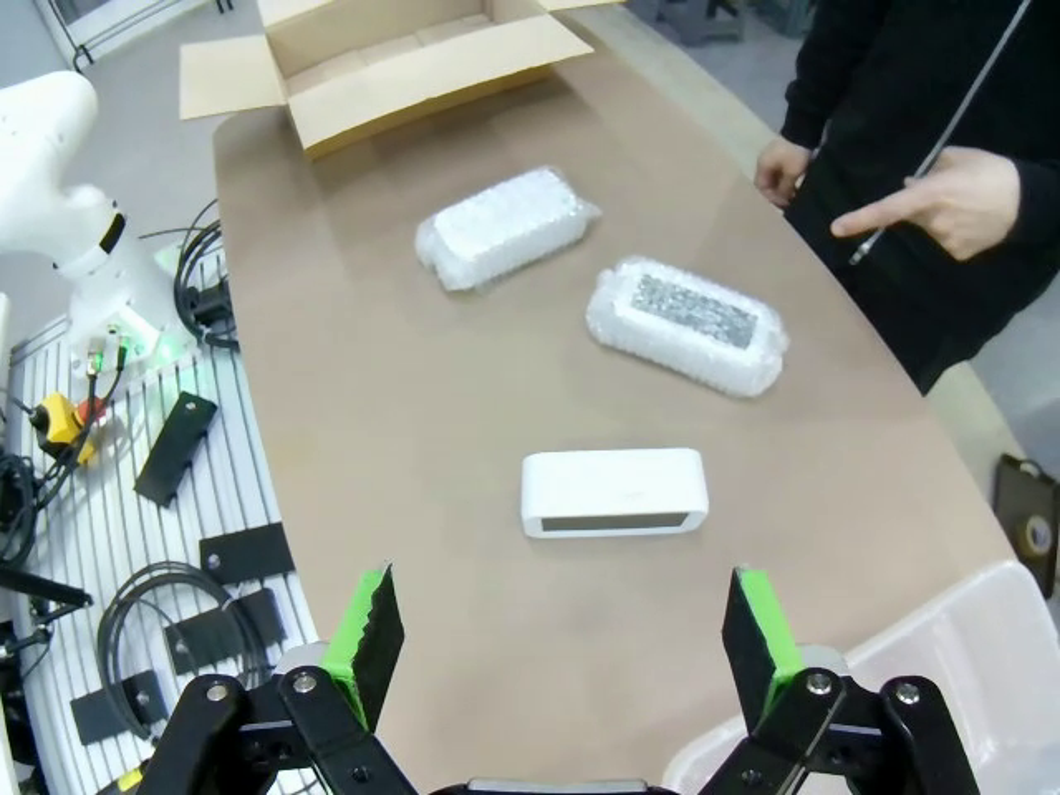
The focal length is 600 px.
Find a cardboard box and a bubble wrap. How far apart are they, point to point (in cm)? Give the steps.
Cardboard box: pixel (355, 57), depth ≈ 80.4 cm
Bubble wrap: pixel (668, 315), depth ≈ 50.3 cm
Gap across the image ≈ 61.6 cm
Depth gap = 80.4 − 50.3 = 30.1 cm
Distance = √(gap across the image² + depth gap²) = √(61.6² + 30.1²) = 68.6 cm
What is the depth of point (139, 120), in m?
2.26
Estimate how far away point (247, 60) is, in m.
0.66
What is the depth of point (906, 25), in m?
0.44
